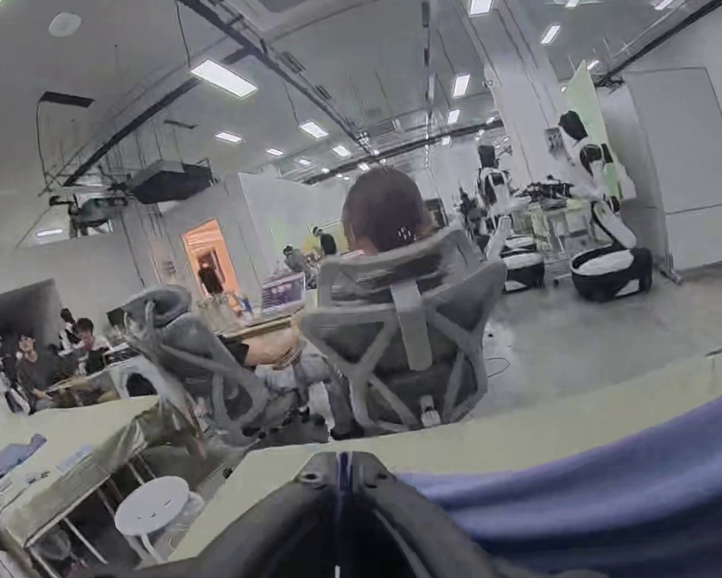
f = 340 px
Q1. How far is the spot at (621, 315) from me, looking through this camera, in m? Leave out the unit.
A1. 2.0

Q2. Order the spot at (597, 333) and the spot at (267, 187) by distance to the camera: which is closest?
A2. spot at (597, 333)

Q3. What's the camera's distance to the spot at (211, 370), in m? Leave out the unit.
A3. 1.2

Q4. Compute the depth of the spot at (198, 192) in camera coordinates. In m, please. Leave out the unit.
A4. 6.6

